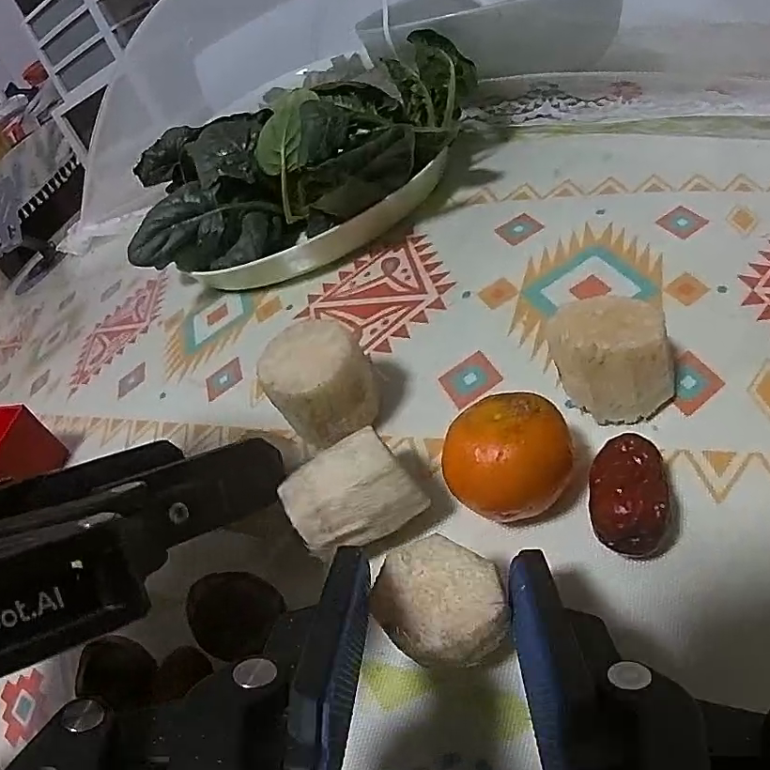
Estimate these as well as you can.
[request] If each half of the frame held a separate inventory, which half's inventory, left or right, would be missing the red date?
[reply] Left.
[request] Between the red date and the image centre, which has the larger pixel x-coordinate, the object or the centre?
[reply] The object.
